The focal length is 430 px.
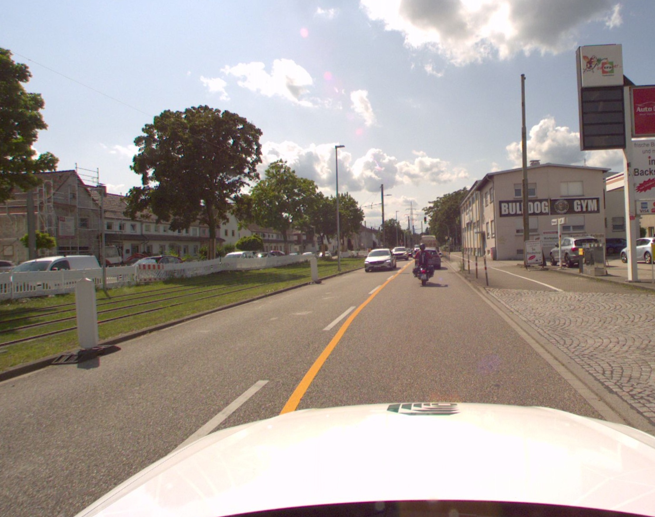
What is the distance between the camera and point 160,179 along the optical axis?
30447 millimetres

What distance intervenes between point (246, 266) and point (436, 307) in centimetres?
2849

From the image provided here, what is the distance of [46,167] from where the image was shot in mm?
19170

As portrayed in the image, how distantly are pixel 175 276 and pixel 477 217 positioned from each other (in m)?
34.4

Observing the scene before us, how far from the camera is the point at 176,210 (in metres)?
34.7

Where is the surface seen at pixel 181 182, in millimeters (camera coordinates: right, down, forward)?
(-9031, -4979, 30419)

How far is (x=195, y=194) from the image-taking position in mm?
29902

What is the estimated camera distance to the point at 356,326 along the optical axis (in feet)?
26.8

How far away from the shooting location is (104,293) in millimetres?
20482

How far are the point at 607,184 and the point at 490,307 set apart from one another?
18.1 meters

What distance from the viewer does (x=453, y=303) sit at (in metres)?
10.7

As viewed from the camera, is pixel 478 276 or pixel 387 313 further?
pixel 478 276

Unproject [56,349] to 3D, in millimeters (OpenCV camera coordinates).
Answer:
(-4177, 1411, 8019)

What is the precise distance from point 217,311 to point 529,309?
784cm

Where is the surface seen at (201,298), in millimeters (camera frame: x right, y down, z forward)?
(-3993, 1307, 15709)

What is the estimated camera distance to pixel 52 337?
9.68 m

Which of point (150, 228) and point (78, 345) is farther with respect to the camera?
point (150, 228)

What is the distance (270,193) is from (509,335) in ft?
141

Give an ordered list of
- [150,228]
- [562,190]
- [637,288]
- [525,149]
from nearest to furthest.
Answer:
1. [637,288]
2. [525,149]
3. [562,190]
4. [150,228]

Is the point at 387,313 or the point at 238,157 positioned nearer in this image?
the point at 387,313

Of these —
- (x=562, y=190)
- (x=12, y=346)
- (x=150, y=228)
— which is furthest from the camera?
(x=150, y=228)

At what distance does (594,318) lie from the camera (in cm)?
723

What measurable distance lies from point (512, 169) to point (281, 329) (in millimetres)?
31994
